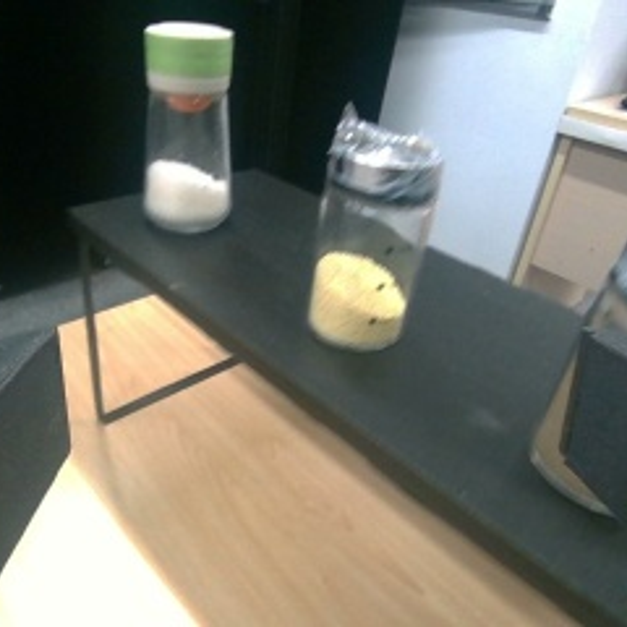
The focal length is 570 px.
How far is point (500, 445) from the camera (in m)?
0.250
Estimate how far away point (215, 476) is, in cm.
54.6
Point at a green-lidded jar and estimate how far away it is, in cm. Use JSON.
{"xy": [189, 45], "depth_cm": 36.3}
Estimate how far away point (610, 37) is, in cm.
156.4
